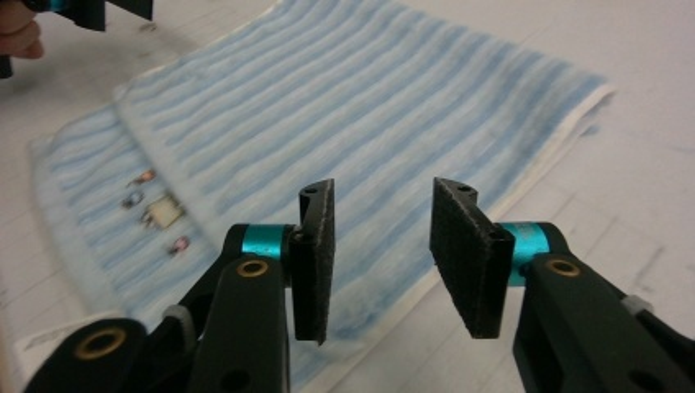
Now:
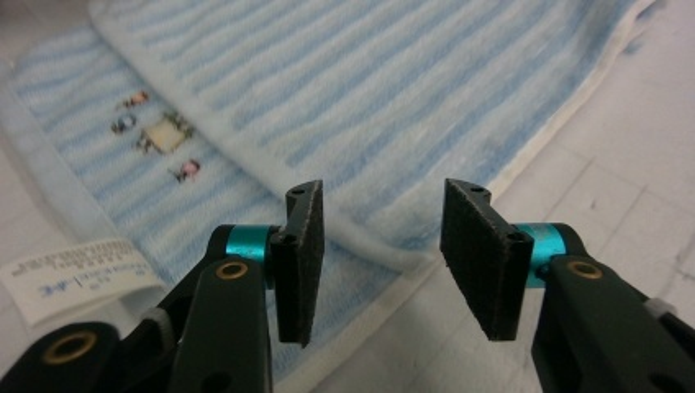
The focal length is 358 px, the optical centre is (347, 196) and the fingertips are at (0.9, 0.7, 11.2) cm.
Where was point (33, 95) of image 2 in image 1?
[63, 170]
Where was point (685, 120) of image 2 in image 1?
[652, 164]
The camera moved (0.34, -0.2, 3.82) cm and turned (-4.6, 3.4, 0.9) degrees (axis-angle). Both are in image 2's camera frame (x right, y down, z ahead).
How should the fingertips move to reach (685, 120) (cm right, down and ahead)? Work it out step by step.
In image 1: (652, 164)
Lens distortion: small
Without the rotation = (652, 164) rotated by (4.6, -3.4, -0.9) degrees = (619, 132)
Parallax in x = 619 - 685 = -66 px
Pixels from centre = 619 - 347 = 272 px
Depth = (focal length · move right - pixels from centre · move ahead) / parallax = (358 · 0.34 - 272 · 3.82) / (-66) = (121.72 - 1039.04) / (-66) = -917.32 / (-66) = 13.9 cm
Right of the camera ≈ 13.3 cm
Down from the camera ≈ -3.0 cm
Offset = (right, down, depth) - fingertips = (13.3, -3.0, 13.9) - (0.9, 0.7, 11.2) = (12.4, -3.7, 2.7) cm
Between the fingers? no
